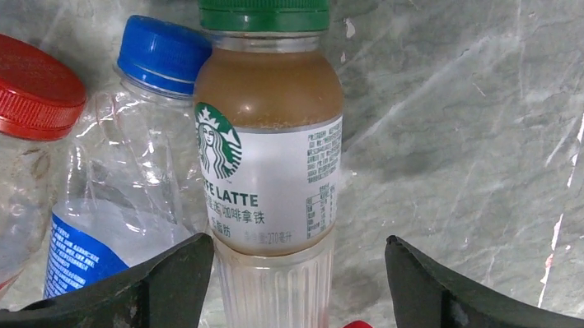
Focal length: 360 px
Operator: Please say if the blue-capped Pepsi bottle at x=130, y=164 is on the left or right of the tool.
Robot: left
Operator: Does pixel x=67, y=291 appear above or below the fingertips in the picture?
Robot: below
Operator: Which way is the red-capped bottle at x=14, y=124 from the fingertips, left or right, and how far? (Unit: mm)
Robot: left 95 mm
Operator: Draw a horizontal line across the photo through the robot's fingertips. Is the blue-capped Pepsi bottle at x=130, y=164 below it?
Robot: nope
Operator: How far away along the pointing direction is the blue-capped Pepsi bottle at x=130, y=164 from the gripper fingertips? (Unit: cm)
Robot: ~3.7 cm
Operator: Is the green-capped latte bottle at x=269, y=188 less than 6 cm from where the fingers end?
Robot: yep
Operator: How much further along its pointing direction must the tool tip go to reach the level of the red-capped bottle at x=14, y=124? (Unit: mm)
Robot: ~13 mm
